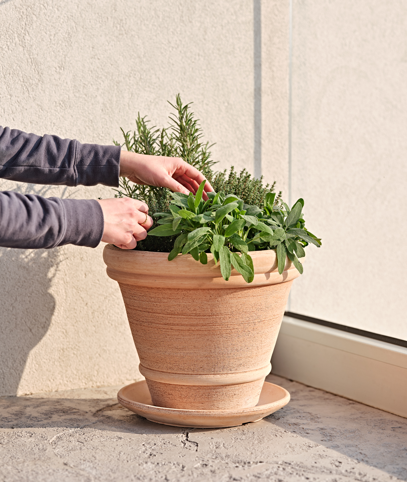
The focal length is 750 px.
Q1. Find the true width of the terracotta pot at [201, 325]. Measure in m. No need to be exact.
A1. Around 0.3 m.

Q2. Tell me if the ribbed cuff of sleeve at [82, 222] would slide into a 0.034 m opening without touching the sides. True or false?
A2. False.

Q3. Check whether the potted herb arrangement at [207, 291] measures more than 0.2 m from side to side. True or false?
A3. True.

Q4. How long would a straight line from the terracotta pot at [201, 325] to the pot rim at [190, 270] be? Measure in m. No need to be exact.
A4. Around 0.1 m.

Q5. How far does the camera sit from the pot rim at [190, 270]? Measure in m. No need to be exact.
A5. Around 1.3 m.

Q6. Give the true size of the potted herb arrangement at [207, 291] along its longest axis. Measure in m. No need to be exact.
A6. Around 0.6 m.

Q7. Sanity check: how long is the pot rim at [190, 270] really? Measure in m. No need to be exact.
A7. Around 0.3 m.

